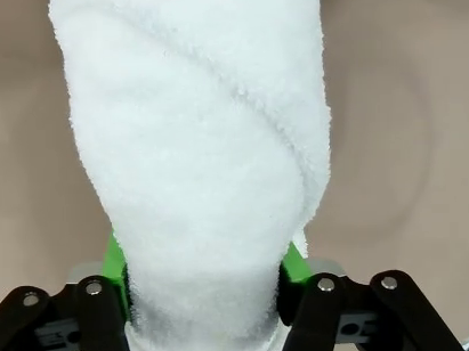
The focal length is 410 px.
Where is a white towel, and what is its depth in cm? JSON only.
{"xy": [194, 125], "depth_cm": 9.0}
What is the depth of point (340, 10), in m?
0.166
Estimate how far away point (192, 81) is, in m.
0.088
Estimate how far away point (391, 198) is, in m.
0.187
